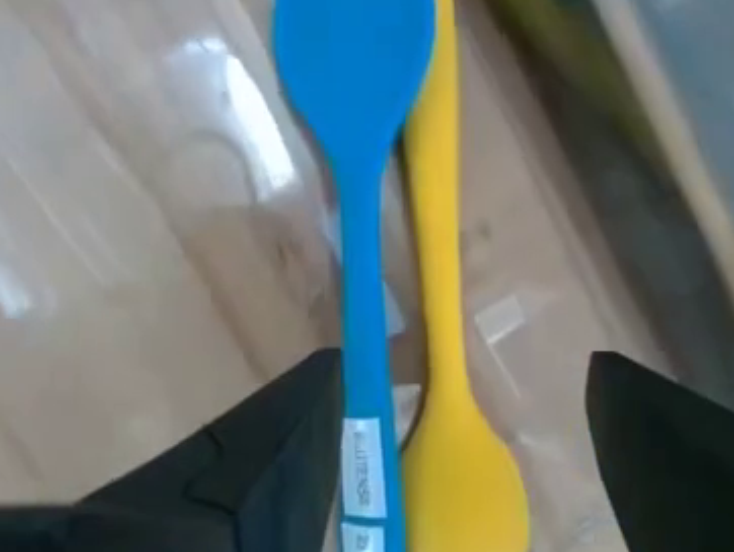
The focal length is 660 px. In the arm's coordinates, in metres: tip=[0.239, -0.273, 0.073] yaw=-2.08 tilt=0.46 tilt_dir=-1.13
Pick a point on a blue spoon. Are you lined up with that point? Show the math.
Blue spoon: pixel (353, 283)
Spot straight below the gripper: (379, 340)
Offset right in the image: about -0.007 m
Offset up in the image: about 0.016 m
Image right, in the arm's axes = (cos(yaw), sin(yaw)) = (cos(-2.08), sin(-2.08)) = (-0.487, -0.873)
Image up, in the arm's axes = (-sin(yaw), cos(yaw)) = (0.873, -0.487)
Move = offset right * image right + offset up * image up = -0.007 * (-0.487, -0.873) + 0.016 * (0.873, -0.487) = (0.017, -0.002) m
New position = tip + move = (0.239, -0.273) + (0.017, -0.002) = (0.256, -0.275) m
Distance to move = sqrt(0.017^2 + (-0.002)^2) = 0.017 m
Lined up (within 0.02 m)? 0.017 < 0.02, so yes
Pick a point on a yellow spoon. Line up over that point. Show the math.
Yellow spoon: pixel (445, 404)
Spot straight below the gripper: (379, 340)
Offset right in the image: about 0.021 m
Offset up in the image: about -0.018 m
Image right, in the arm's axes = (cos(yaw), sin(yaw)) = (cos(-2.08), sin(-2.08)) = (-0.487, -0.873)
Image up, in the arm's axes = (-sin(yaw), cos(yaw)) = (0.873, -0.487)
Move = offset right * image right + offset up * image up = 0.021 * (-0.487, -0.873) + (-0.018) * (0.873, -0.487) = (-0.026, -0.010) m
New position = tip + move = (0.239, -0.273) + (-0.026, -0.010) = (0.213, -0.283) m
Distance to move = sqrt((-0.026)^2 + (-0.010)^2) = 0.028 m
Lined up already (within 0.02 m)? 0.028 >= 0.02, so no
